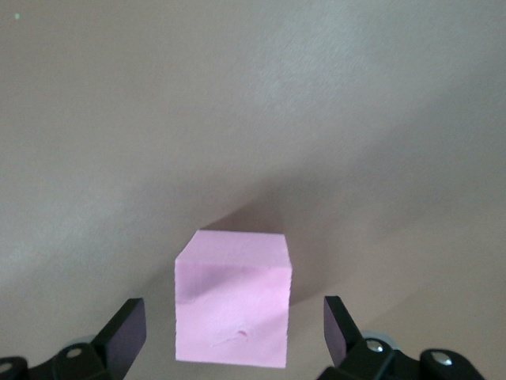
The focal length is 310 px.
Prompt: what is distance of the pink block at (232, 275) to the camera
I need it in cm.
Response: 16.4

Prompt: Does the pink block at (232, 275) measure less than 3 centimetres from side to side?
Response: No.

